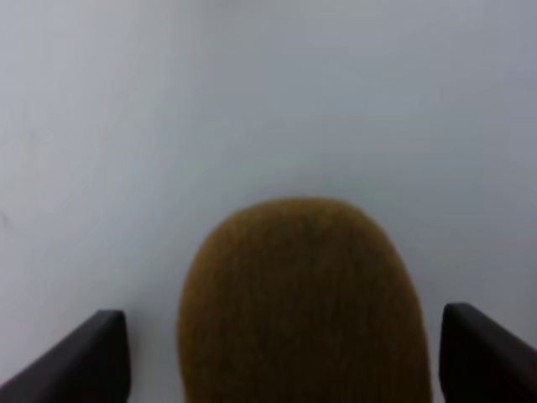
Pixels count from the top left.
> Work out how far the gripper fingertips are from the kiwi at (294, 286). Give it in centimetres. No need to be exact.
2
